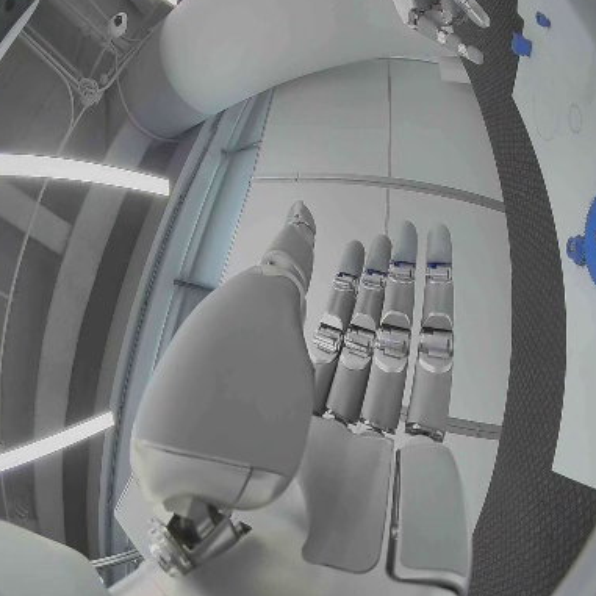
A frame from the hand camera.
Checking: how far is the spot at pixel (141,94) from my camera right now in millimetres? Leave out the unit.
957
Which is nearest the camera out of the spot at pixel (190,143) and the spot at pixel (387,69)?
spot at pixel (387,69)
Give the depth of the spot at pixel (449,154) relative to the camera. I need it in millimetres. Leave out the unit.
823
Camera distance of the spot at pixel (413,74) in millimetres? Leave out the unit.
958
At what distance from the camera does the spot at pixel (257,241) appear in millimetres? Leave out the unit.
1117
what depth is the spot at pixel (337,191) at
I need it in millimetres. Leave out the unit.
1004
Measure the spot at pixel (257,241) to the spot at pixel (413,74), straight line. I need it in millimetres. Leave out the unit.
1333
